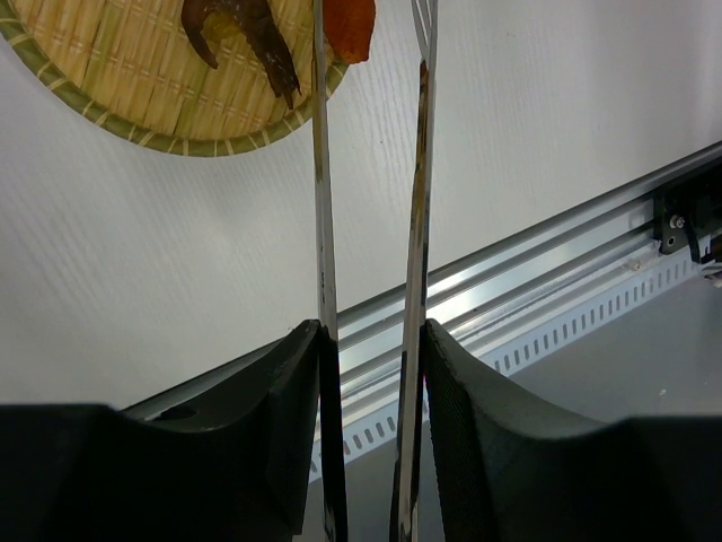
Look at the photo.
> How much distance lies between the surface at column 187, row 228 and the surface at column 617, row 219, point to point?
It comes to 36.0 cm.
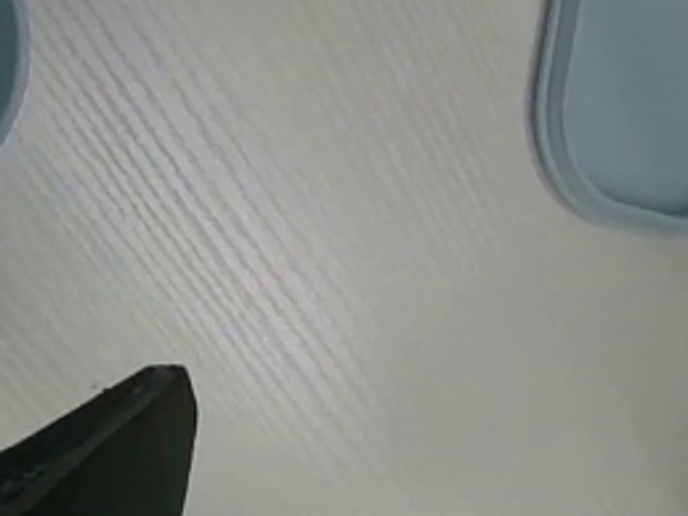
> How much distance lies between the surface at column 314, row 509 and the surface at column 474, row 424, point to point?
It comes to 6.0 cm.
